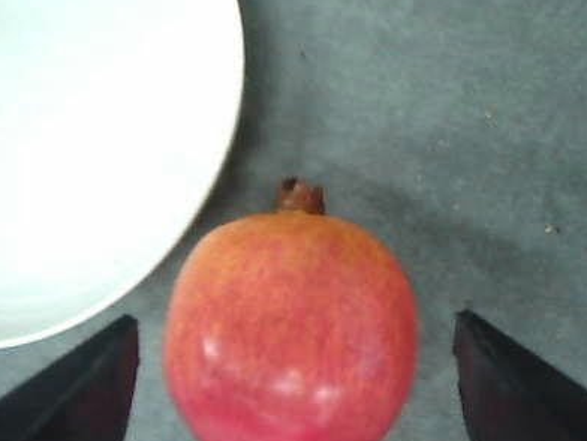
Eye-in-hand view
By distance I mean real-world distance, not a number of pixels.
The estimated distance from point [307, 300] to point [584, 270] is 4.3 inches.
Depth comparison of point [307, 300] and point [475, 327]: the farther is point [307, 300].
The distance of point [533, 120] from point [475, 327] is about 5.6 inches.
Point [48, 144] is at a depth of 11.0 inches.
